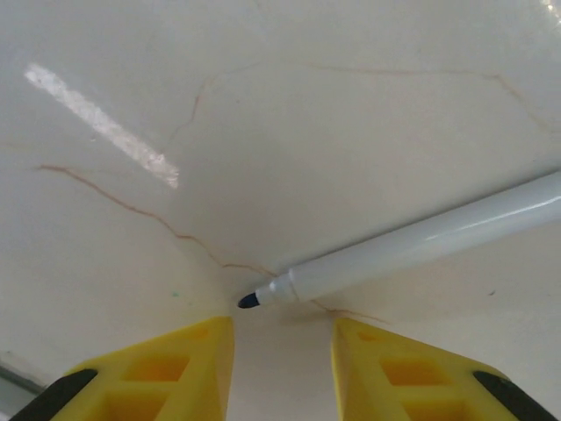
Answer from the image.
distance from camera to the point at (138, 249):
8.7 cm
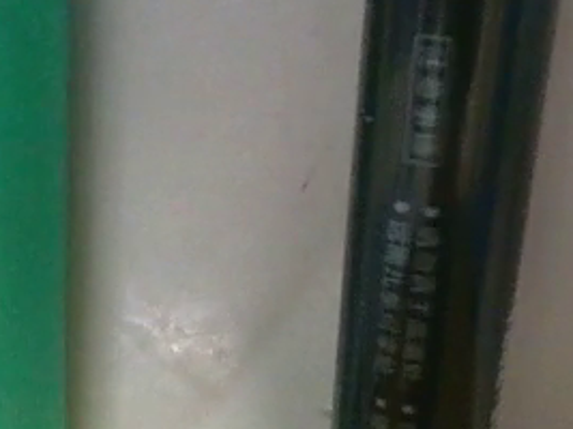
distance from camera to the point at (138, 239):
8.7 cm
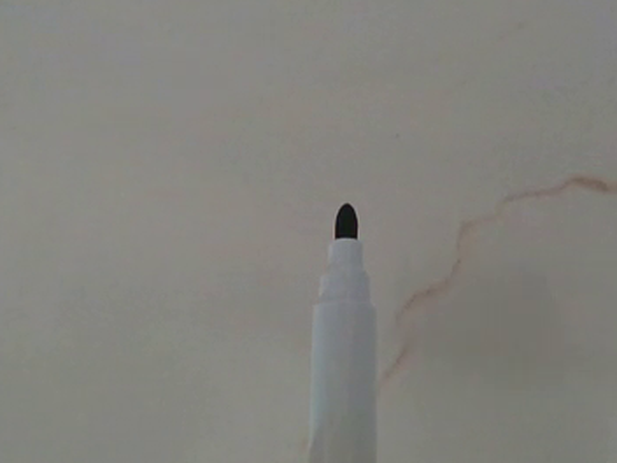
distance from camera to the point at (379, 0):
15.2 cm
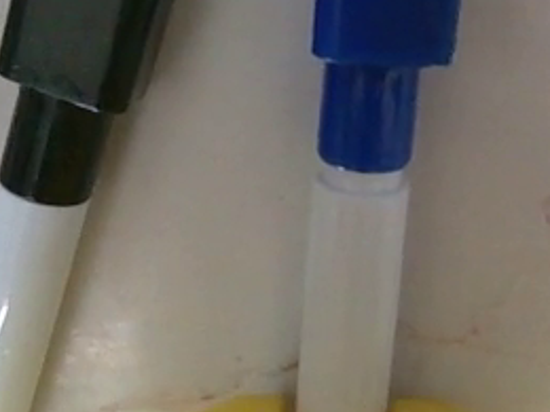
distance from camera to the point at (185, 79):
8.2 cm
